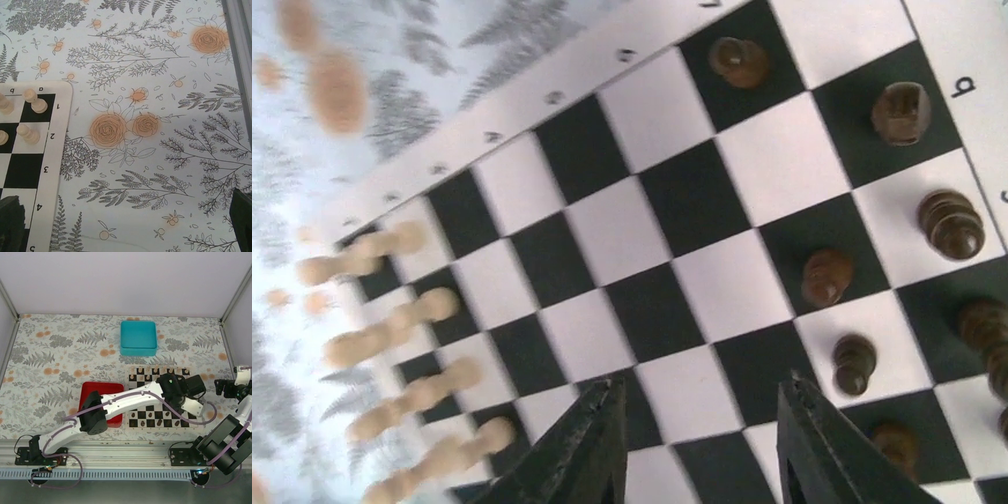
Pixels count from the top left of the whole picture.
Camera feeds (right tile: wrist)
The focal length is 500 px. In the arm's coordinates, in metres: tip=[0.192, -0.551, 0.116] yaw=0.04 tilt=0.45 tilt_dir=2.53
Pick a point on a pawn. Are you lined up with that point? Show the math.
Pawn: pixel (854, 363)
Where the gripper would land: (796, 276)
Offset right in the picture ≈ 0.023 m
Offset up in the picture ≈ -0.022 m
Picture right, in the arm's axes = (cos(yaw), sin(yaw)) = (cos(0.04), sin(0.04)) = (0.999, 0.040)
Picture up, in the arm's axes = (-sin(yaw), cos(yaw)) = (-0.040, 0.999)
Move = offset right × picture right + offset up × picture up = 0.023 × (0.999, 0.040) + (-0.022) × (-0.040, 0.999) = (0.024, -0.021) m
Goal = tip + move = (0.192, -0.551) + (0.024, -0.021) = (0.216, -0.572) m
Distance to move = √(0.024² + (-0.021)²) = 0.032 m
Lined up (within 0.02 m)? 0.032 ≥ 0.02, so no
